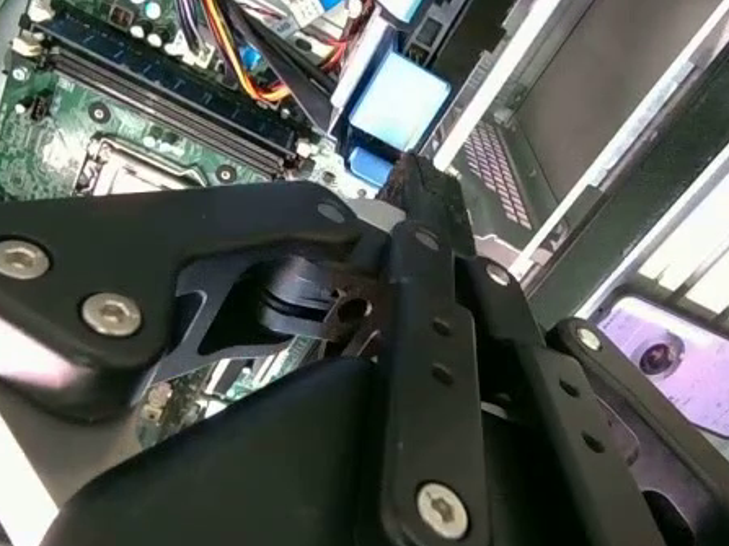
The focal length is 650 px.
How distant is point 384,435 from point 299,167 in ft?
0.946

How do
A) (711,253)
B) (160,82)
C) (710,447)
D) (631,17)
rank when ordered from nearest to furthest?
(710,447), (631,17), (160,82), (711,253)

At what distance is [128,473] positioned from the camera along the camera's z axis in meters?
0.062

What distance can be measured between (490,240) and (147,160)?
0.221 meters

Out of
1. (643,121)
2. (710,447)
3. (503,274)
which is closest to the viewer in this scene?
(710,447)

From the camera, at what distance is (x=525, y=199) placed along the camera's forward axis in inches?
10.76

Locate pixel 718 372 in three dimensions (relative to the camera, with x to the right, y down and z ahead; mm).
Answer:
(247, 69, 447)

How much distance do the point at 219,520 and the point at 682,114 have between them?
17.2 cm

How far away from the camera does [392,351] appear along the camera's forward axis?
0.085 m

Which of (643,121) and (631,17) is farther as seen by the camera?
(631,17)

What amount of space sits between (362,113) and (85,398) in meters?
0.150

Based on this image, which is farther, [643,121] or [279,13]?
[279,13]

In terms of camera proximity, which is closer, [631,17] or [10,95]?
[631,17]

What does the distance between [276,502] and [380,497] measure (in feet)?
0.035

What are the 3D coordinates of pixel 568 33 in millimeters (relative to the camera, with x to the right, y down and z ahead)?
(106, -124, 326)

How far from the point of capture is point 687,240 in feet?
1.318

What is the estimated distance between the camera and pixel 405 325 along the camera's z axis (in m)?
0.090

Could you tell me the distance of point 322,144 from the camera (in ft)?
1.163

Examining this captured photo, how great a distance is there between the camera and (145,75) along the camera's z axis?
0.308 metres

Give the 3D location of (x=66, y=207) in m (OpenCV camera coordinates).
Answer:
(-0.038, -0.008, 0.082)

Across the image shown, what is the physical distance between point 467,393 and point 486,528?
2.0cm

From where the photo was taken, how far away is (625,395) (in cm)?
10.9

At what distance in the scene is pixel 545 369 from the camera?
97 mm
